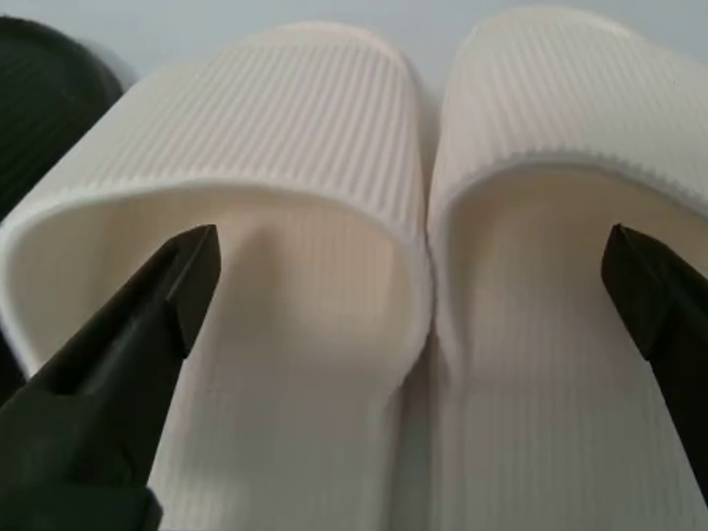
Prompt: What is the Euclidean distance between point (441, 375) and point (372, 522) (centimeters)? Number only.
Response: 4.2

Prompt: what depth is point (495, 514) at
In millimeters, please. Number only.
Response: 128

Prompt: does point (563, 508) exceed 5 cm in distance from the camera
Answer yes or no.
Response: yes

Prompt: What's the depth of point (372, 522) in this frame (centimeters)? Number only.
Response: 13.3

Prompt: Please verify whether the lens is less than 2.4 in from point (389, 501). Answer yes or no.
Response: no

